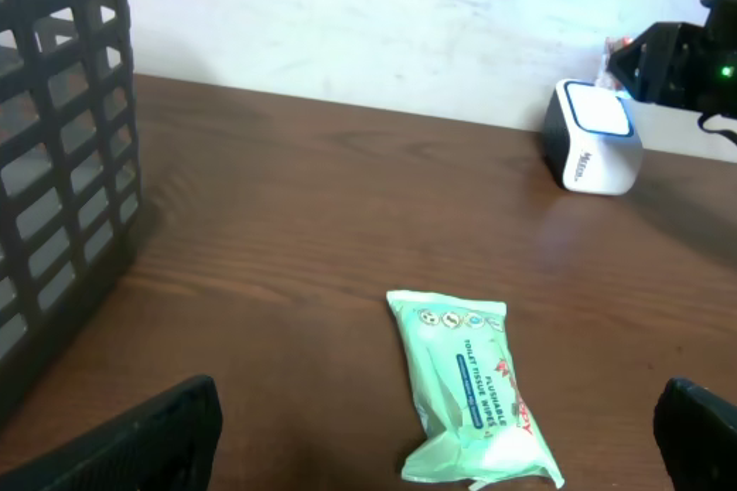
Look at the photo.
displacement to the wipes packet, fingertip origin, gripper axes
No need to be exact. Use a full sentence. In the tool frame, the wipes packet is offset from the fingertips by 26 millimetres to the right, 122 millimetres down and 90 millimetres forward.
